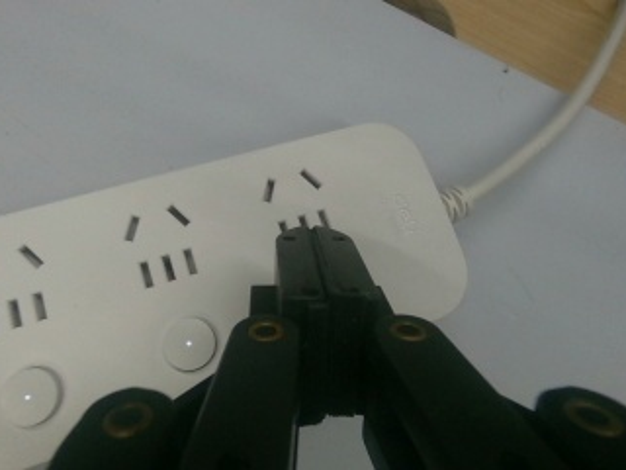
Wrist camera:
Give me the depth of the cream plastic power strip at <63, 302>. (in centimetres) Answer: 12.1 centimetres.
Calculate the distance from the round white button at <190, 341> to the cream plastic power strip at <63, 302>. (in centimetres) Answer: 3.8 centimetres.
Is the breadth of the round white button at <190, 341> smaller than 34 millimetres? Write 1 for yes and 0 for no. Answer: 1
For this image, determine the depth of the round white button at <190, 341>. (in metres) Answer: 0.121 metres.
